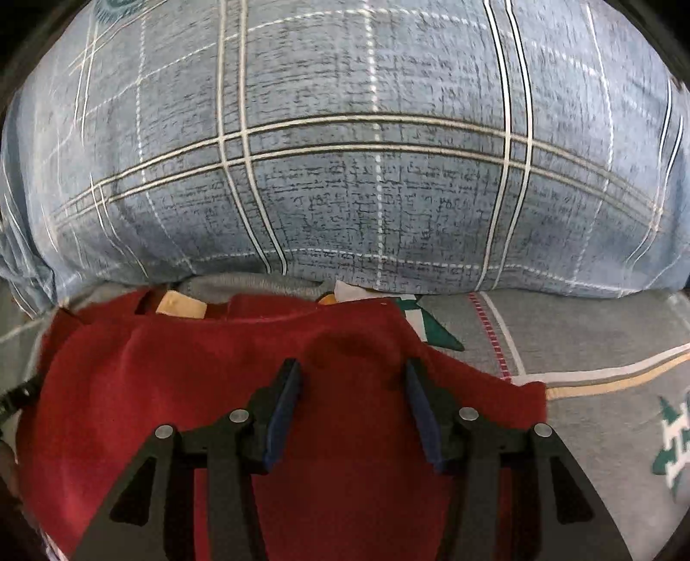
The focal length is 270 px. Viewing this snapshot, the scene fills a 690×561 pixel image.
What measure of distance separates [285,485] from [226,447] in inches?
1.52

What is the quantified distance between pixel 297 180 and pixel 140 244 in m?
0.145

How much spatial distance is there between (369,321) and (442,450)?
3.03 inches

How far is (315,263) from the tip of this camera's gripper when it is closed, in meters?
0.074

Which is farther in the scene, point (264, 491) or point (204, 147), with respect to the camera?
point (204, 147)

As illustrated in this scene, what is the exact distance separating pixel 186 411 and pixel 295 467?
6.0 cm

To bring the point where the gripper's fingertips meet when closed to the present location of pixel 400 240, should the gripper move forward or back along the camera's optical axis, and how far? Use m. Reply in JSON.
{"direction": "forward", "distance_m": 0.023}

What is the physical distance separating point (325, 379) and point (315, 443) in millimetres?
30

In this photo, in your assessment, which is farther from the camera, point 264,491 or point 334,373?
point 334,373

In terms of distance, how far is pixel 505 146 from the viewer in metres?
0.107

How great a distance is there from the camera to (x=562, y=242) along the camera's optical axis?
0.133 meters

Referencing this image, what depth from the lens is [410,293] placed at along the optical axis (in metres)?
0.173

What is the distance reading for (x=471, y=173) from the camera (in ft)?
0.393

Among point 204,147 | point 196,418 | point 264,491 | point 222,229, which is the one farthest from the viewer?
point 222,229

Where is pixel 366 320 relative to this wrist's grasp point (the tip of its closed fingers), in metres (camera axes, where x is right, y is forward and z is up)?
(0.008, 0.003, 0.023)

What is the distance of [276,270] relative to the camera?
18.2 cm

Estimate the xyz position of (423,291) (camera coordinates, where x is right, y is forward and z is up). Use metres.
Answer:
(0.049, 0.171, 0.001)

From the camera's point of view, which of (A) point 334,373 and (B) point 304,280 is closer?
(A) point 334,373

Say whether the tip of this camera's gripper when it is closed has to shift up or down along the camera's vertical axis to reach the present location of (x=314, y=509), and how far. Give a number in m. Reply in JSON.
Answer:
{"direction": "down", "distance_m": 0.045}

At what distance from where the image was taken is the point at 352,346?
4.92 inches

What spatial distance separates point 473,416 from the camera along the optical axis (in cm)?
7.2

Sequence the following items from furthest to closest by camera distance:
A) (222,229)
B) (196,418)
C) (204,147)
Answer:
(222,229) > (204,147) > (196,418)

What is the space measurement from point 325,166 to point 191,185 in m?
0.086

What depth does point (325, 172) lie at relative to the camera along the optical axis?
12.9cm

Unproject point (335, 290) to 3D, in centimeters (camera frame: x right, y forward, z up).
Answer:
(-0.9, 17.4, 0.2)

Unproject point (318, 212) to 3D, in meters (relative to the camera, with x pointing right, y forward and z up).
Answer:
(-0.017, 0.145, 0.045)

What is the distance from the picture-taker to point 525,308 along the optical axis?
153 mm
